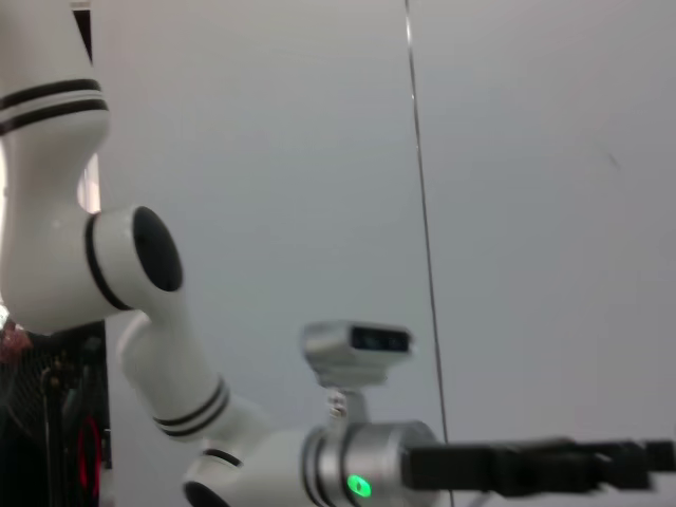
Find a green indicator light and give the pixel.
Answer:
[357, 486]

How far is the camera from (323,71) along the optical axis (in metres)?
0.80

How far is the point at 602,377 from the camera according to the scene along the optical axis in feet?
2.56

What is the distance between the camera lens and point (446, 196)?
2.593ft

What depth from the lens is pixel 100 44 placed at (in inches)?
31.15

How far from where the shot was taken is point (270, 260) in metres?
0.78

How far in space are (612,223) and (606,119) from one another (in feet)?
0.43

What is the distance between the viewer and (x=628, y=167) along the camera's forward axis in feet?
2.63

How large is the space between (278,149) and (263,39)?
139 mm

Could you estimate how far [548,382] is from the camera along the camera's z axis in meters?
0.78

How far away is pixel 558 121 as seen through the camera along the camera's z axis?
0.80 m

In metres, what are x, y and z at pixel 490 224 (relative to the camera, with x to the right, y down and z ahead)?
(0.179, -0.038, 0.790)

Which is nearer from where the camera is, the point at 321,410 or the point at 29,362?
the point at 321,410

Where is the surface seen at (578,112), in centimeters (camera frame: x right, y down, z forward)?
(29.1, -17.8, 80.5)

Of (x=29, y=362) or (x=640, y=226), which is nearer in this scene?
(x=640, y=226)

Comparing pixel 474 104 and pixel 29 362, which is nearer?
pixel 474 104

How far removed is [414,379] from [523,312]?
157 millimetres

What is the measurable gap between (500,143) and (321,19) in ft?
0.89
